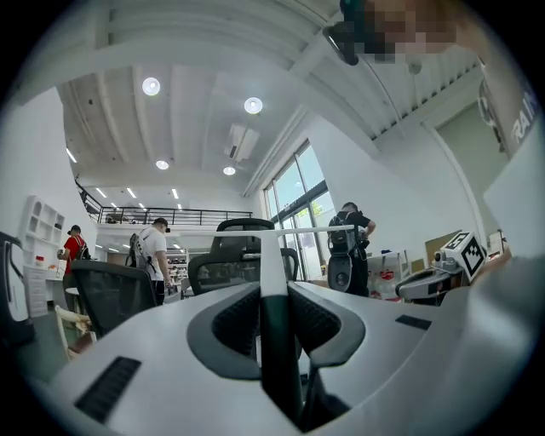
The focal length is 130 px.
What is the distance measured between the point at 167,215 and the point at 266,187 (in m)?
4.687

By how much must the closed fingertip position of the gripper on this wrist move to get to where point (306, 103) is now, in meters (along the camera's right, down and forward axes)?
(0.343, -1.235, 0.911)

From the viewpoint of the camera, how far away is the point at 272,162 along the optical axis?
188.95 inches

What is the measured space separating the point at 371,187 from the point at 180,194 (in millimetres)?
6955

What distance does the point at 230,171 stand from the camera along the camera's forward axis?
17.239 feet

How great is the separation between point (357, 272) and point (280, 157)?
14.288ft

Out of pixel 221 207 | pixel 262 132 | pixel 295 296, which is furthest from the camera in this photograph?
pixel 221 207

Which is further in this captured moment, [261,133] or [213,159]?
[213,159]

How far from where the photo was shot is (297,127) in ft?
11.596

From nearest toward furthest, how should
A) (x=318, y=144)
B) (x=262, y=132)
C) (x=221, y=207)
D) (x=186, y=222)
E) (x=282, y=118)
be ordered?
(x=318, y=144), (x=282, y=118), (x=262, y=132), (x=186, y=222), (x=221, y=207)

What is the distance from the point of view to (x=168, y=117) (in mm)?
3119

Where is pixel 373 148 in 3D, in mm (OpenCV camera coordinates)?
(1740, -1217, 1695)

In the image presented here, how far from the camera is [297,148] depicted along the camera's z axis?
4.130 metres

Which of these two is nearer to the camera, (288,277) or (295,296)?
(295,296)

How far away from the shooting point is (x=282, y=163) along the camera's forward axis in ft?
15.387

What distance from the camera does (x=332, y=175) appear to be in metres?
2.752

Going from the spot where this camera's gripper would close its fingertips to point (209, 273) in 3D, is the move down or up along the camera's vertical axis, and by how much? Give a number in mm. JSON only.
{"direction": "down", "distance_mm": 163}

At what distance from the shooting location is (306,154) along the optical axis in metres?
3.868

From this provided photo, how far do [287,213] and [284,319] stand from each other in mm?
4607

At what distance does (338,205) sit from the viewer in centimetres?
263.9

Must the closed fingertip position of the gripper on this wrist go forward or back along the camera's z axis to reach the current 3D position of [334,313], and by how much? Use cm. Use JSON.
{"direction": "back", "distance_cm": 5.9}

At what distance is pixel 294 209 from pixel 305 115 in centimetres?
303.6

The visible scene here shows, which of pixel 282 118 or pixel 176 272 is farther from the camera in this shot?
pixel 176 272

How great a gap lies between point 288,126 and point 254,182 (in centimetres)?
290.4

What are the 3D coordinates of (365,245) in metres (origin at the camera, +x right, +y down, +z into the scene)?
(1.160, 0.322, 1.364)

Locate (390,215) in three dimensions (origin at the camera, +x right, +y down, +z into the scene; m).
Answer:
(2.014, -0.064, 1.725)

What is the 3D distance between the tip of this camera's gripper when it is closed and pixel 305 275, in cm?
435.5
